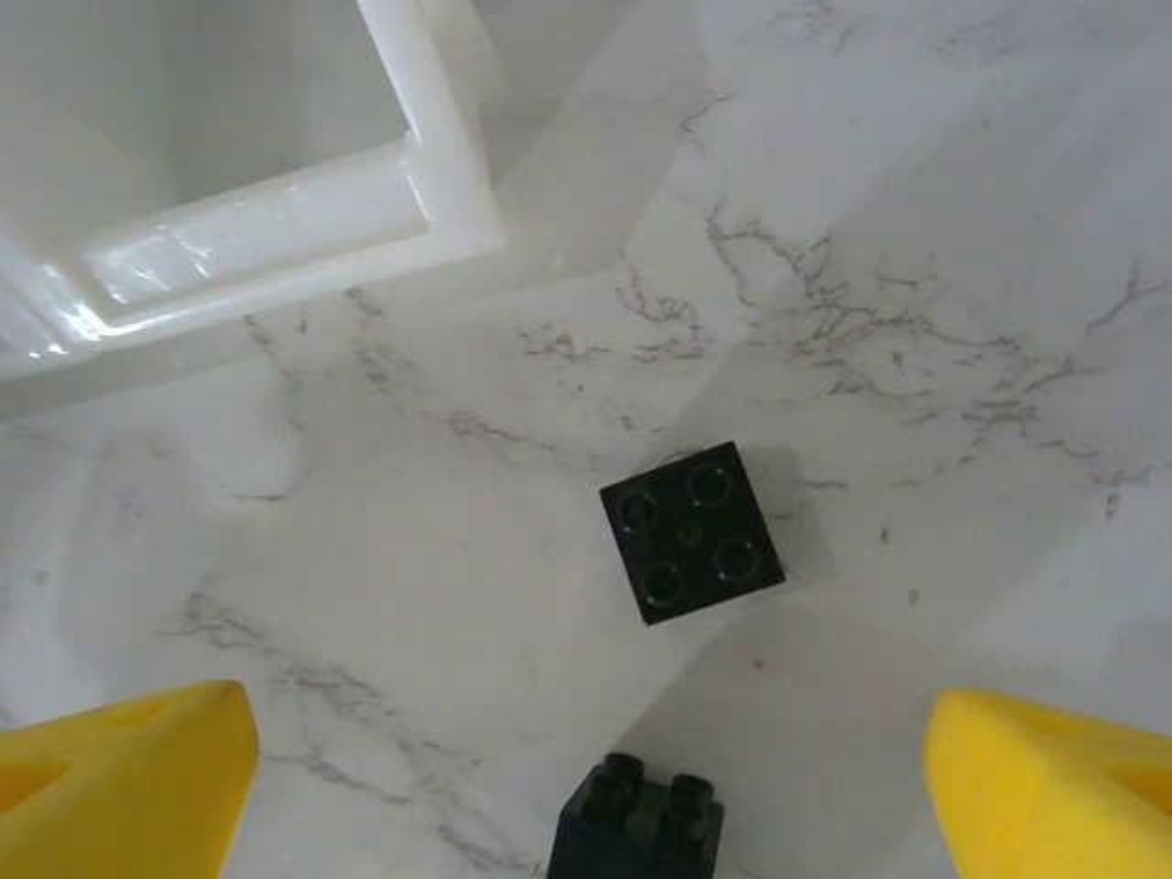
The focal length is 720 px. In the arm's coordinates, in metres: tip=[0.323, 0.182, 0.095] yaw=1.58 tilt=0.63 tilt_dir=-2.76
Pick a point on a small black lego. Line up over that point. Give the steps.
Small black lego: at (689, 530)
Going straight down, the gripper lands at: (680, 648)
Offset right in the image: about 0.005 m
Offset up in the image: about 0.027 m
Image right, in the arm's axes = (cos(yaw), sin(yaw)) = (cos(1.58), sin(1.58)) = (-0.009, 1.000)
Image up, in the arm's axes = (-sin(yaw), cos(yaw)) = (-1.000, -0.009)
Move = offset right * image right + offset up * image up = 0.005 * (-0.009, 1.000) + 0.027 * (-1.000, -0.009) = (-0.027, 0.005) m
Target = tip + move = (0.323, 0.182) + (-0.027, 0.005) = (0.296, 0.187) m
Distance to move = sqrt((-0.027)^2 + 0.005^2) = 0.027 m
Lined up before moving (within 0.02 m)? 0.027 >= 0.02, so no
